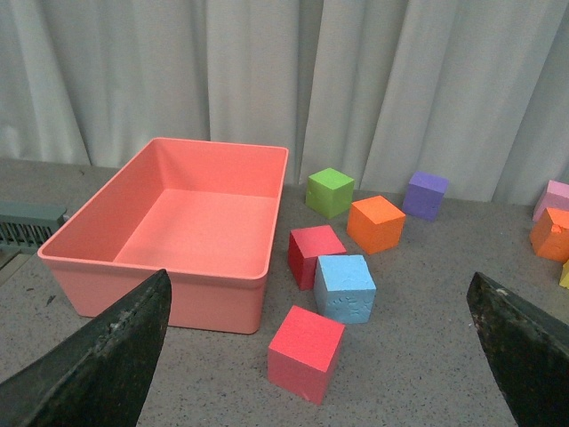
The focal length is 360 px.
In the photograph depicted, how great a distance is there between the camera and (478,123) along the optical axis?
0.622m

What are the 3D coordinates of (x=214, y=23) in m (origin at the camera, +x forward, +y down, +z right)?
(0.577, -0.319, -0.114)

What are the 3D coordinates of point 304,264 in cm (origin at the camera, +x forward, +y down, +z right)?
(45.4, 5.9, 2.6)

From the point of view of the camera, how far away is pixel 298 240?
47.2cm

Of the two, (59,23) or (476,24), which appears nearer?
(476,24)

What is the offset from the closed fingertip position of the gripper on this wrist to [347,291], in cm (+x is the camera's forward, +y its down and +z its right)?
(30.0, 6.4, 6.1)

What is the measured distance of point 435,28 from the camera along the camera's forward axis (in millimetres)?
538

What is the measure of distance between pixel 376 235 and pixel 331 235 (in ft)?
0.291

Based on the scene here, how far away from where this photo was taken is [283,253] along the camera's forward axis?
54.6cm

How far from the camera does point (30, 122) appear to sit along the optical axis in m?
0.731

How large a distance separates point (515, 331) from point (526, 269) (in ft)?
1.870

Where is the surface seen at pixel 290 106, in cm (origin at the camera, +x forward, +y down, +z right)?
(64.0, -20.3, 1.1)

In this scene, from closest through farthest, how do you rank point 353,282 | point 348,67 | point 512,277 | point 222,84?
point 353,282 → point 512,277 → point 348,67 → point 222,84

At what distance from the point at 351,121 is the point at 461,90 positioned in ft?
0.626

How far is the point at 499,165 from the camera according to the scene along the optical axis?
2.150 feet

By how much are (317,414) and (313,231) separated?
0.228 m

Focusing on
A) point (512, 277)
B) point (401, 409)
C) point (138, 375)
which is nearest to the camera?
point (138, 375)

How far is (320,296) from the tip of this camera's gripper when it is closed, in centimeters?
34.7

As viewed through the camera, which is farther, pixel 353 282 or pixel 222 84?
pixel 222 84

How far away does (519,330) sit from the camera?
7.9 cm

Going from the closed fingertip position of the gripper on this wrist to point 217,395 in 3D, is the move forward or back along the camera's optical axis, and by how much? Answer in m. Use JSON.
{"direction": "forward", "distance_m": 0.249}

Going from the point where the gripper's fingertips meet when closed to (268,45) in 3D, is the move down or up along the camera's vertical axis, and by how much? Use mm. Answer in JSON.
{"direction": "up", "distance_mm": 305}

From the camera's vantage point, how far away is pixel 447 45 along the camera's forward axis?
571 mm

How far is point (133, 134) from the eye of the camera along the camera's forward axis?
2.373 feet

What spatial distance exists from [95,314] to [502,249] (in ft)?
2.013
